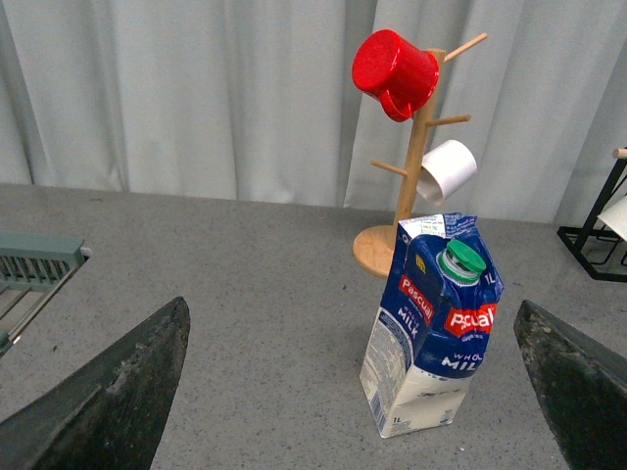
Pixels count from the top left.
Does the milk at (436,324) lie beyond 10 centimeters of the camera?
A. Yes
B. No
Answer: A
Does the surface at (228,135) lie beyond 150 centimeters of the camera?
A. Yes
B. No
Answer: B
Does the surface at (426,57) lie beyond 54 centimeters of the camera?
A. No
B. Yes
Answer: A
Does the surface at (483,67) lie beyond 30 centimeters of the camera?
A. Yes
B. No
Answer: A
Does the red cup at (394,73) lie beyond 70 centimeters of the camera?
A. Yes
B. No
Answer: B
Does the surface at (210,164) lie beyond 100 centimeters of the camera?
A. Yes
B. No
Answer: B
